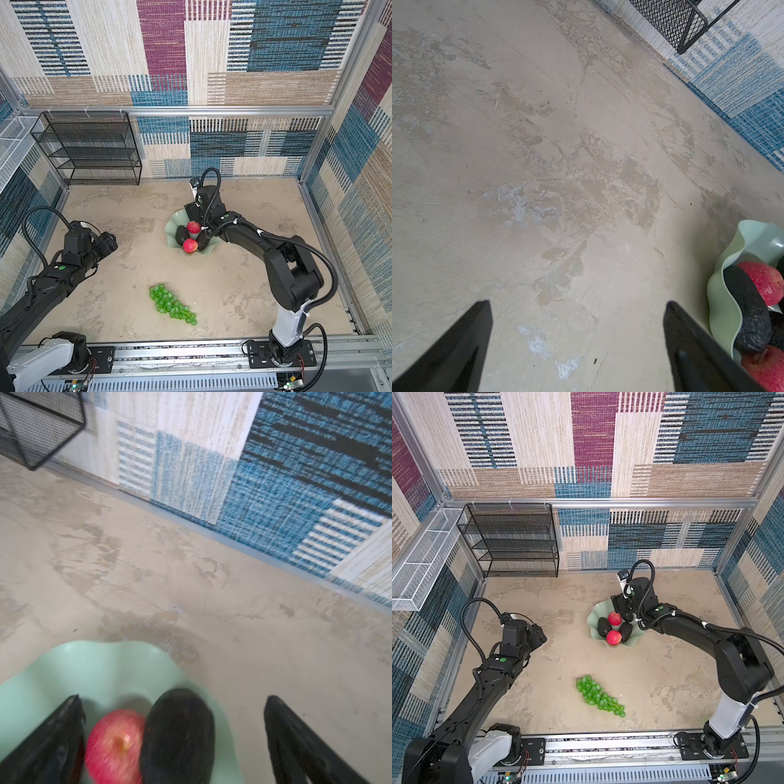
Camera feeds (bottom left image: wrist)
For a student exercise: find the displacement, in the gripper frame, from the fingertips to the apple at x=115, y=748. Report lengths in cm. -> 4.4 cm to the left, 9.8 cm down, 3.9 cm forward
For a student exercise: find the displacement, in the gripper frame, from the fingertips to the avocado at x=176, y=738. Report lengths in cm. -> 0.4 cm to the right, 7.0 cm down, 3.0 cm forward
